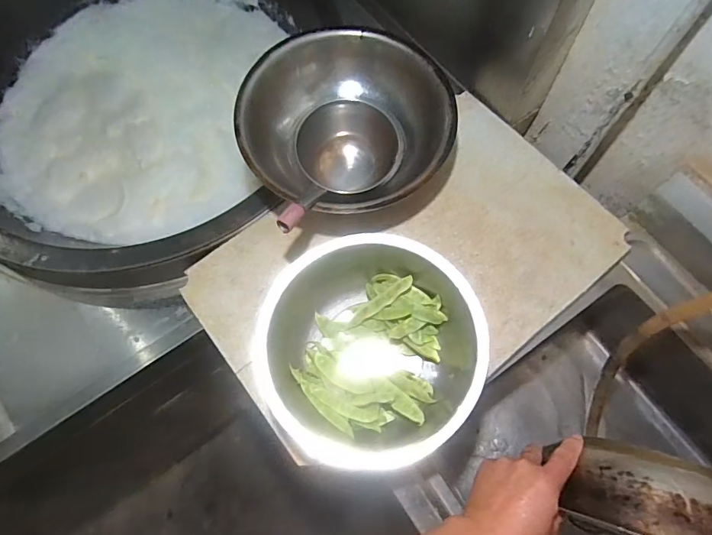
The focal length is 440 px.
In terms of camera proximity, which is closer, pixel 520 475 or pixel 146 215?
pixel 520 475

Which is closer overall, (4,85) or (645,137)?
(645,137)

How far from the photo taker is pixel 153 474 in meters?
1.247

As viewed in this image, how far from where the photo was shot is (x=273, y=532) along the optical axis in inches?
46.55

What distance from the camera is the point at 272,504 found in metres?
1.203

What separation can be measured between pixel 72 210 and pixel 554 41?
2.751ft

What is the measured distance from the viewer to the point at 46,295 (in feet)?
2.331

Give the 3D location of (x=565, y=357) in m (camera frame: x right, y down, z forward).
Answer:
(0.383, 0.164, 0.811)

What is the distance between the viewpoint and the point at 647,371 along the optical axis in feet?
2.534

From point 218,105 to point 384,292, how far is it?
1.811 ft

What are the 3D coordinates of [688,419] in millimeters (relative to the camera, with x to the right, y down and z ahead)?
(545, 248, 728)

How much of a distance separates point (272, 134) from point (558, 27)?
43.3 centimetres

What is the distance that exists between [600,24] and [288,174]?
491mm

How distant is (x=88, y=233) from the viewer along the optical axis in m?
0.794

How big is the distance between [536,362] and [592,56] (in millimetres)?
509

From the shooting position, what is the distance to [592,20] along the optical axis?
61.7 centimetres

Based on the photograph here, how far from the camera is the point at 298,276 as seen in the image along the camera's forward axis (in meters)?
0.579

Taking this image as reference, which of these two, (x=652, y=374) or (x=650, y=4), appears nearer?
(x=650, y=4)

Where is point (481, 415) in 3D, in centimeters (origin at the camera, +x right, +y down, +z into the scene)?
(22.2, 26.0, 78.3)

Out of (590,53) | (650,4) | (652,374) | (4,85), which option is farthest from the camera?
(4,85)

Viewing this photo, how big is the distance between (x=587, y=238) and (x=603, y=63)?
0.828 feet

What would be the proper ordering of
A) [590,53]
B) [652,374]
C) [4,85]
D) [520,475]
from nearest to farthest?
[520,475], [590,53], [652,374], [4,85]

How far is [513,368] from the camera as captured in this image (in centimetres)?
81.0
